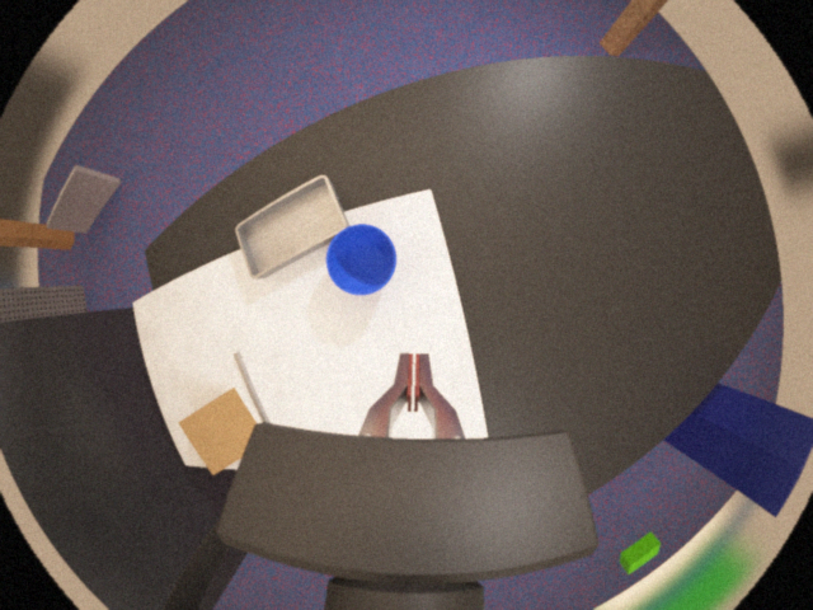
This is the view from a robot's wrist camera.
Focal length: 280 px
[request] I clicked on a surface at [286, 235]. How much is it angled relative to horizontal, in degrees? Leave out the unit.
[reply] 0
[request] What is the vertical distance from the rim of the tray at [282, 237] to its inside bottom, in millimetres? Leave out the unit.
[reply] 22
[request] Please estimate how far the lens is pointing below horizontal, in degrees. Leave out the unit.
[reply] 86
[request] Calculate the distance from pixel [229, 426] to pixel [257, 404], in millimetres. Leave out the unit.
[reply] 76
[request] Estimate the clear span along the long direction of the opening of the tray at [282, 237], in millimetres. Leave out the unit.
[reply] 153
